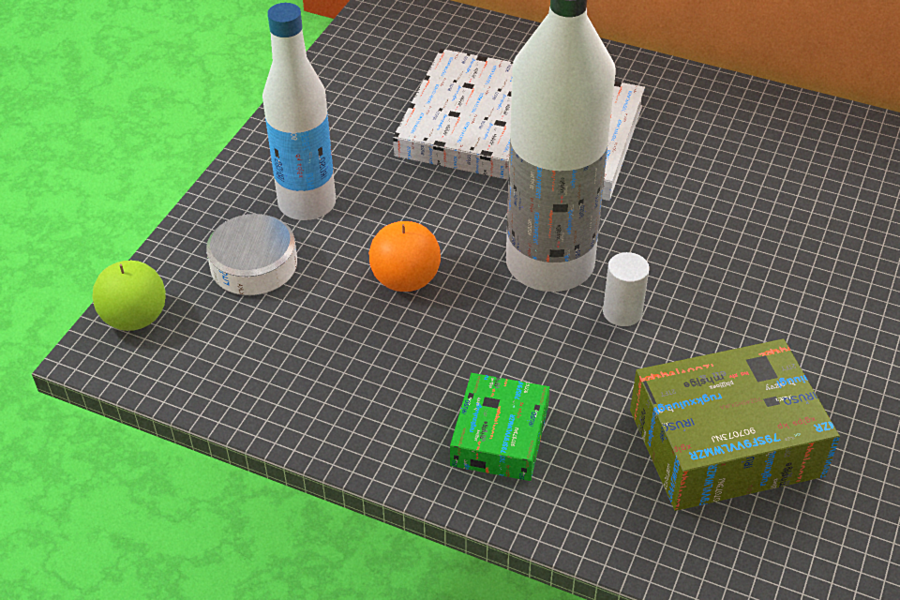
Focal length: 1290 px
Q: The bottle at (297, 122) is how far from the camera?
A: 122.2 centimetres
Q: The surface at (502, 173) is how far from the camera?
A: 135.2 centimetres
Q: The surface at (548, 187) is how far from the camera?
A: 114.8 centimetres
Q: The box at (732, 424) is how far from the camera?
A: 106.4 centimetres
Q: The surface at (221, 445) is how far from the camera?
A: 112.8 centimetres
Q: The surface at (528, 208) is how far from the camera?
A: 117.8 centimetres
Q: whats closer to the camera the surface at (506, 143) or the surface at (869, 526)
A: the surface at (869, 526)
